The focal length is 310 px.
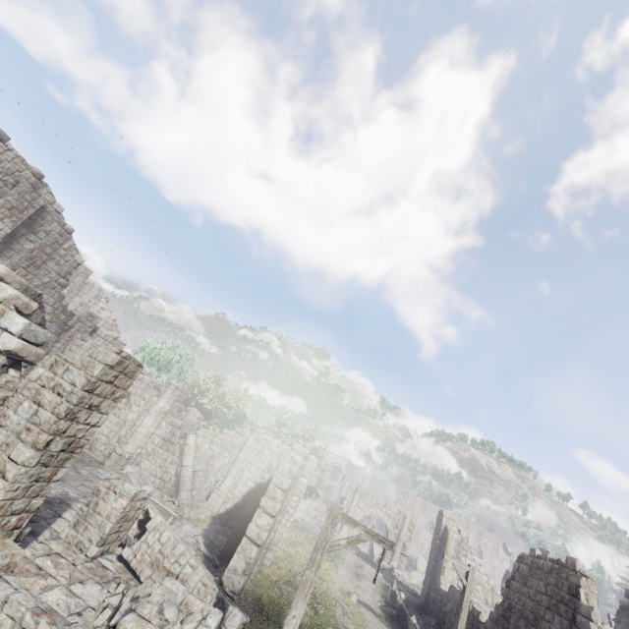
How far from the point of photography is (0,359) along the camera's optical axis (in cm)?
766

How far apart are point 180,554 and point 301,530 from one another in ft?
78.7

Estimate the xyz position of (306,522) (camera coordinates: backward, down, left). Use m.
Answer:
(-36.03, 23.81, 0.96)

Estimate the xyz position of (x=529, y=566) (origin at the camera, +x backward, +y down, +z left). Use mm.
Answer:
(-14742, 11817, -10066)

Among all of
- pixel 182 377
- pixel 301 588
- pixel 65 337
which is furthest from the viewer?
pixel 182 377

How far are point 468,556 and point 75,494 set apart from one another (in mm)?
27561

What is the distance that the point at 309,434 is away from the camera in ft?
102

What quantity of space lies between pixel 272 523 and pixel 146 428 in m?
11.9

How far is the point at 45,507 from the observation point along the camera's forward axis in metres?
11.2

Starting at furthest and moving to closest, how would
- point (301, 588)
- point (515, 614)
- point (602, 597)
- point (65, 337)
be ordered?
point (602, 597) → point (65, 337) → point (515, 614) → point (301, 588)

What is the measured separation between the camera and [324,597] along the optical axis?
1645cm

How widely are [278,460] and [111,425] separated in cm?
1182

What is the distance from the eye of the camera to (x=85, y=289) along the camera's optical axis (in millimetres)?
31297

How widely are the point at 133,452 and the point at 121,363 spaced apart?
15.3 metres

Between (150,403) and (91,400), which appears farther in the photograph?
(150,403)

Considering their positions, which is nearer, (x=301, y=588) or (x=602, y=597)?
(x=301, y=588)

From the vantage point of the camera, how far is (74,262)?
71.7 feet

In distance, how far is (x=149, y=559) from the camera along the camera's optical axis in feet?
33.1

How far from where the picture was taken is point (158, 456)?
64.6 ft

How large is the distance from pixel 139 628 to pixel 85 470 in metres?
15.2

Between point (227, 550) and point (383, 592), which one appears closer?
point (227, 550)

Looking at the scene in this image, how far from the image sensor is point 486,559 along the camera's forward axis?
2184 inches

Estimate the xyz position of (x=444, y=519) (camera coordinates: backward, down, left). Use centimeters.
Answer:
(-2584, 1684, -1070)
